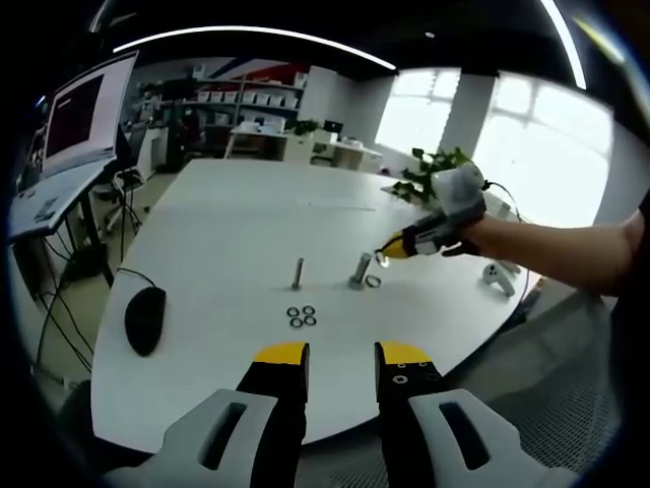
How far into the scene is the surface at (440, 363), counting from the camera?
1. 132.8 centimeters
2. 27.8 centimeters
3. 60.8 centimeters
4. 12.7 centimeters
2
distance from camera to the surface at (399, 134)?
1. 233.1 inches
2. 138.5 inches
2
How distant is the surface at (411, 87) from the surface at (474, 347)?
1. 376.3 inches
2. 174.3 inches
2
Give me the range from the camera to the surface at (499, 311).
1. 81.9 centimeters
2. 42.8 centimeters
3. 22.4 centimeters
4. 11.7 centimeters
2
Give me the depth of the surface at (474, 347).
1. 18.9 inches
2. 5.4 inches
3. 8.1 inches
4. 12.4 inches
4
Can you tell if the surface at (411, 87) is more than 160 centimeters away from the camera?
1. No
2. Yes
2
